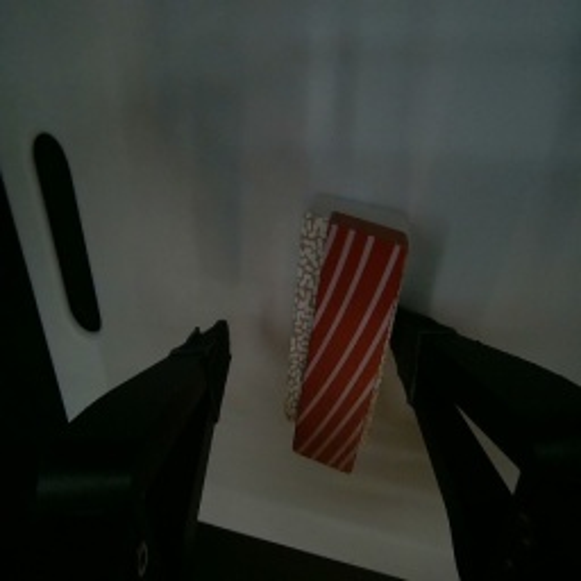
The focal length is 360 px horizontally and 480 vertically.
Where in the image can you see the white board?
(205,139)

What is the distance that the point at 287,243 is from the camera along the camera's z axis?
0.121 meters

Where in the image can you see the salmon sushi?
[350,330]

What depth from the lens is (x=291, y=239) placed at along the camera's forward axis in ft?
0.393

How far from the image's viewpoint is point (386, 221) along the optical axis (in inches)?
4.32
